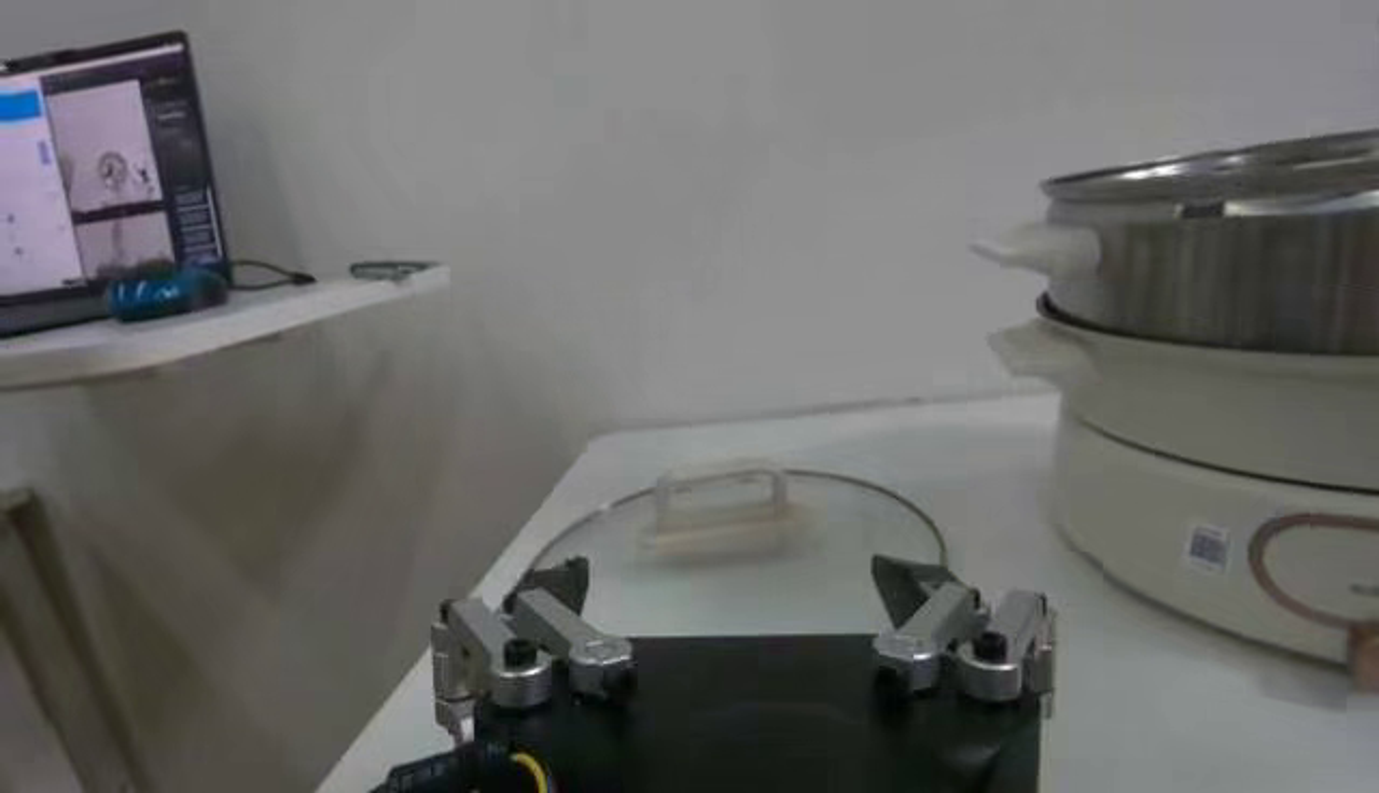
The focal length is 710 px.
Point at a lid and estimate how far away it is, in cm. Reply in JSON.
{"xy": [735, 552], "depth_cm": 49.6}
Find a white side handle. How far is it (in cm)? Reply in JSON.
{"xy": [1046, 248], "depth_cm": 35.9}
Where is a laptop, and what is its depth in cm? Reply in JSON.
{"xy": [108, 186], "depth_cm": 73.1}
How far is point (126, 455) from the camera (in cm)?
93.2
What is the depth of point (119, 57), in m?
0.709
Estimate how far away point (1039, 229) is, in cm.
38.2
